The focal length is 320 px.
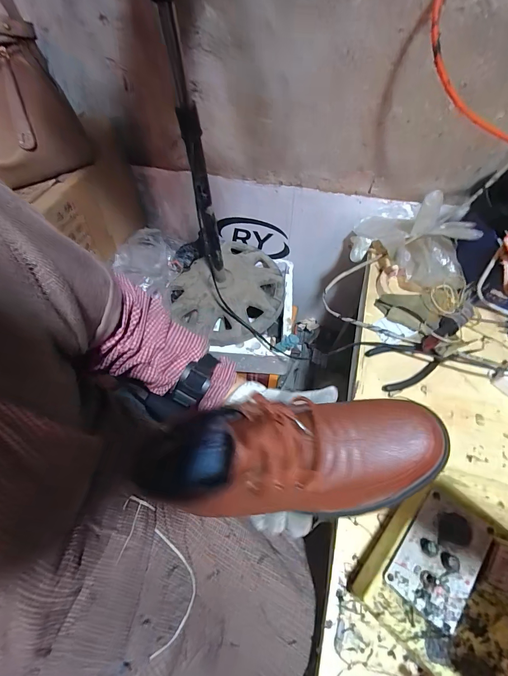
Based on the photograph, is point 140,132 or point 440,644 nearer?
point 440,644

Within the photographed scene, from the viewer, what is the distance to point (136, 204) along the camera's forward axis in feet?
2.731

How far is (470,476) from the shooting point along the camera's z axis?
1.453 ft

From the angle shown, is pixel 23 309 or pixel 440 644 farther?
pixel 440 644

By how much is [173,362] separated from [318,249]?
0.563 meters

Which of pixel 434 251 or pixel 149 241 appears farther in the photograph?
pixel 149 241

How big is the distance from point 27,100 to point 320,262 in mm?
641

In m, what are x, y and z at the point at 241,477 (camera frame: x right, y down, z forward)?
(-0.009, 0.100, 0.230)

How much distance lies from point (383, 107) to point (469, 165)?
0.191 m

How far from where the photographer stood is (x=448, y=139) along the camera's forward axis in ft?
1.853

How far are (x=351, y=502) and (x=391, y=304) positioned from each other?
377 millimetres

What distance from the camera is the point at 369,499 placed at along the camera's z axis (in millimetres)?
288

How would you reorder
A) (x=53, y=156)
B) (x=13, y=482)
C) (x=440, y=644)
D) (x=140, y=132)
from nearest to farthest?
(x=13, y=482) → (x=440, y=644) → (x=53, y=156) → (x=140, y=132)

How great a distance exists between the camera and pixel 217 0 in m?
0.481

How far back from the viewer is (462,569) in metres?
0.324

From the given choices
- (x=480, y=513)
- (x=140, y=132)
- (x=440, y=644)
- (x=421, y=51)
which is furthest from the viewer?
(x=140, y=132)

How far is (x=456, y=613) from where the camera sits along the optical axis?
0.999 feet

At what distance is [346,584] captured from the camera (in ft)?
1.234

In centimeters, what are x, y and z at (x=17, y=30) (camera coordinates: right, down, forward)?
(-32.4, -42.3, 44.3)

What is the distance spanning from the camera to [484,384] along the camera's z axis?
514 mm

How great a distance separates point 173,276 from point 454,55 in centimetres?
62.3

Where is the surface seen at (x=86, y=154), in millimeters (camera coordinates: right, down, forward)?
(-294, -324, 568)

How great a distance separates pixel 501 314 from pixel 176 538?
636 mm
